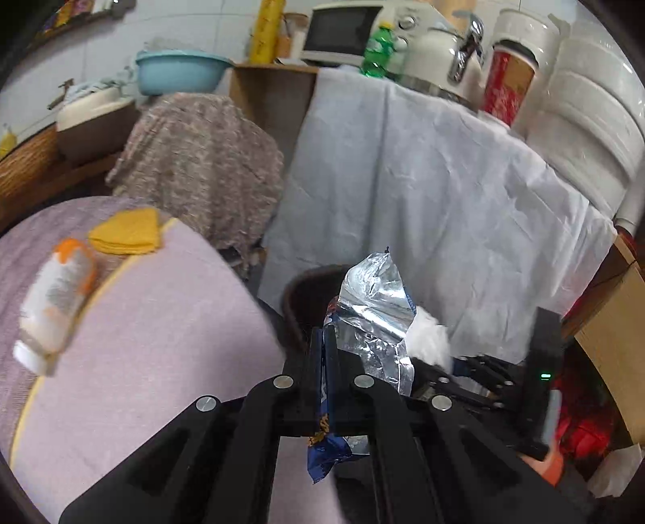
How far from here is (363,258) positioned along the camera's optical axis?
570 millimetres

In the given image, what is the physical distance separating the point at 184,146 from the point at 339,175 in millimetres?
445

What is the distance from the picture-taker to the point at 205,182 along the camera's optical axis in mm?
652

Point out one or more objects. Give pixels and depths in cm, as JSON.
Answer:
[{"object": "folded yellow cloth", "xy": [127, 231], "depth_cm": 21.9}, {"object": "dark bin", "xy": [306, 294], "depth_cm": 49.9}, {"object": "speckled cloth", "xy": [201, 161], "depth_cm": 60.5}, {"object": "white sheet", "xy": [435, 193], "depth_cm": 38.5}, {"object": "mauve cloth", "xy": [153, 343], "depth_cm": 17.1}, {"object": "blue snack wrapper", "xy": [372, 322], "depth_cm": 13.9}]

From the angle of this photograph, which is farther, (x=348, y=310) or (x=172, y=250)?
(x=172, y=250)

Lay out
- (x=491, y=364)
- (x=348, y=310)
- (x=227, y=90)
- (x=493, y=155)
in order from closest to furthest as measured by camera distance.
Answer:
(x=348, y=310)
(x=491, y=364)
(x=493, y=155)
(x=227, y=90)

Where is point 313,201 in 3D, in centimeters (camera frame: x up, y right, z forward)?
(17.4, -2.5, 60.8)

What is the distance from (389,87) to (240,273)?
35.73 inches

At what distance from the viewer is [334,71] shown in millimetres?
459

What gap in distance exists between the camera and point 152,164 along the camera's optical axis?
50.8cm

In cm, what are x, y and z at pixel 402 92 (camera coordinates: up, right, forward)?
(34.4, 15.2, 37.1)

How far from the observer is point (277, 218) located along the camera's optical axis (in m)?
0.734

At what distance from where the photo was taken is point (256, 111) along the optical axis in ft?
3.311

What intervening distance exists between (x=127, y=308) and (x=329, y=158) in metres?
0.499

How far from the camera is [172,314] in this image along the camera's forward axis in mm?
195

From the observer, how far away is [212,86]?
56.2 cm

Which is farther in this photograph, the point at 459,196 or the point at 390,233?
the point at 390,233

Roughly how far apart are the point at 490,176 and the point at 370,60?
36.3 cm
